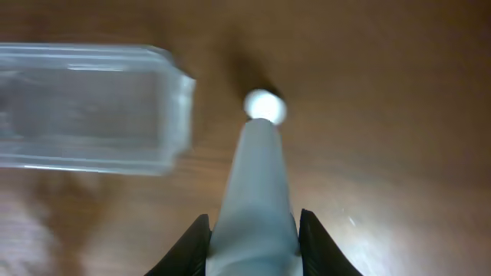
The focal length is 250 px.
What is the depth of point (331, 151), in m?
0.343
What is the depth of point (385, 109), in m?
0.330
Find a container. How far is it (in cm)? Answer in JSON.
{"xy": [96, 99], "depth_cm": 36.3}
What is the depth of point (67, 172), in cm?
38.2
